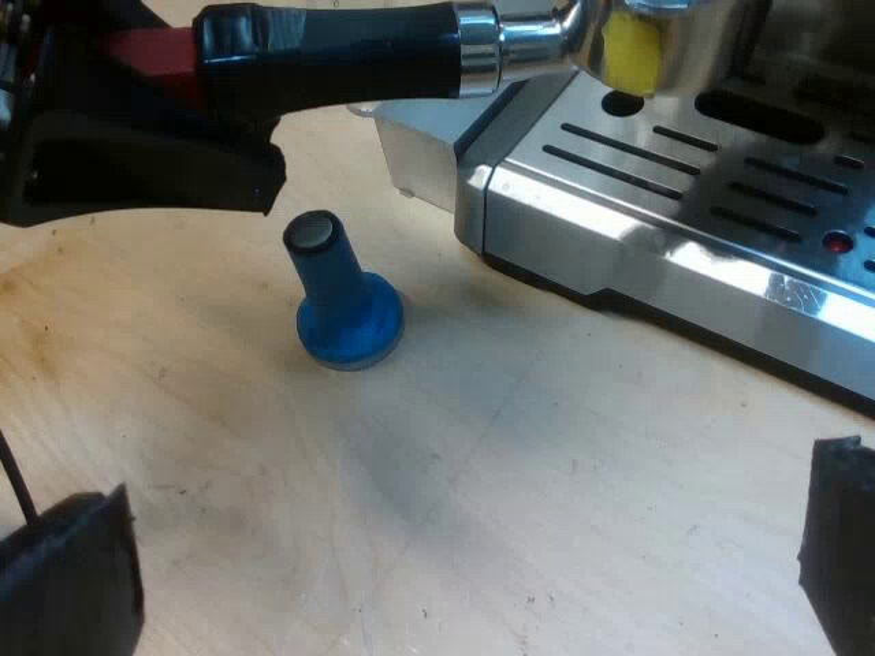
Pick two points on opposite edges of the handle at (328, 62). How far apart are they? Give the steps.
Real span ≈ 7.1 cm
Opposite edges: (200, 63), (460, 62)
Apparent span = √((460 - 200)² + (63 - 62)²) = 260 px
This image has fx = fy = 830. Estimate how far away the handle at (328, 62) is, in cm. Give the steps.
Distance = focal length × real span / apparent span = 830 × 7.1 / 260 = 22.7 cm
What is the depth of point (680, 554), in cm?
31.8
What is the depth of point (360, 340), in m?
0.381
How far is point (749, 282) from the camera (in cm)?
32.1
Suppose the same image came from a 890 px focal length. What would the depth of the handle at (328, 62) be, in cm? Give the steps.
Distance = focal length × real span / apparent span = 890 × 7.1 / 260 = 24.3 cm
